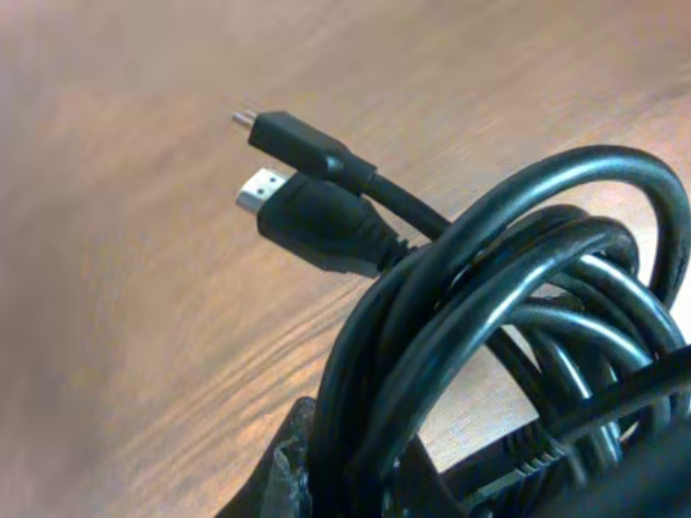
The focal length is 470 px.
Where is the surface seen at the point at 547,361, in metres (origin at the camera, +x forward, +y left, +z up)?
(0.104, -0.046, -0.023)

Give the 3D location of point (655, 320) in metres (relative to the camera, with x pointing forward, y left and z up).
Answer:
(0.103, -0.071, -0.014)

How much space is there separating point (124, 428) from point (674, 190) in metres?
0.259

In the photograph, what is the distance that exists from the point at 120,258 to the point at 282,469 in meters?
0.230

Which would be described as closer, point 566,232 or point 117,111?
point 566,232

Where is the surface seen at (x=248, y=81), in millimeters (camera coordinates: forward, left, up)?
(297, 61, 113)

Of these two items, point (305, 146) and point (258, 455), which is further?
point (258, 455)

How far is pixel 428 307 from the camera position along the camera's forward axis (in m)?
0.081

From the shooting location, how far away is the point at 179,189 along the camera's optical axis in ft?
0.903

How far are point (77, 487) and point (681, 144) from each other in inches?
18.41

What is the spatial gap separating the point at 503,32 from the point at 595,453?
0.326m

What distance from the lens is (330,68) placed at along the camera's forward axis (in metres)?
0.310

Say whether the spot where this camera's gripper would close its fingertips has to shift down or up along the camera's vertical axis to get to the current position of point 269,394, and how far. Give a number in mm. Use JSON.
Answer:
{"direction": "down", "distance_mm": 42}

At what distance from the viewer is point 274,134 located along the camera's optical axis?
119 mm

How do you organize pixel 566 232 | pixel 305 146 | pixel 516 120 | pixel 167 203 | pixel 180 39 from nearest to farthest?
pixel 566 232 < pixel 305 146 < pixel 167 203 < pixel 180 39 < pixel 516 120

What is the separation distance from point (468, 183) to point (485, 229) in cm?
24.4

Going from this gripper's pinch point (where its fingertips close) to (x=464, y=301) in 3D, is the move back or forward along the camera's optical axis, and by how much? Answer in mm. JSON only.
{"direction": "back", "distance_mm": 17}

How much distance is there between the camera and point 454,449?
27.7 centimetres

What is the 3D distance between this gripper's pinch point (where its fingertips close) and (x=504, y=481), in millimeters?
43

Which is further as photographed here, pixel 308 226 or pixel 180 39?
pixel 180 39

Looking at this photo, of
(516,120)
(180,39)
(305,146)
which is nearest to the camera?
(305,146)

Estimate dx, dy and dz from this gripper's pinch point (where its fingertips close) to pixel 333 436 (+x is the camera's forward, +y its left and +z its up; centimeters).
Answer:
(-1.9, 0.4, 0.5)

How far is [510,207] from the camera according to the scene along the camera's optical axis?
0.269 feet

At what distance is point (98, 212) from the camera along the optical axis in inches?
10.39

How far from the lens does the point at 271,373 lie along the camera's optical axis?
0.870 feet

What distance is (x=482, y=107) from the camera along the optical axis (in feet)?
1.077

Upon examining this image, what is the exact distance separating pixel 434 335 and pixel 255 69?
0.885ft
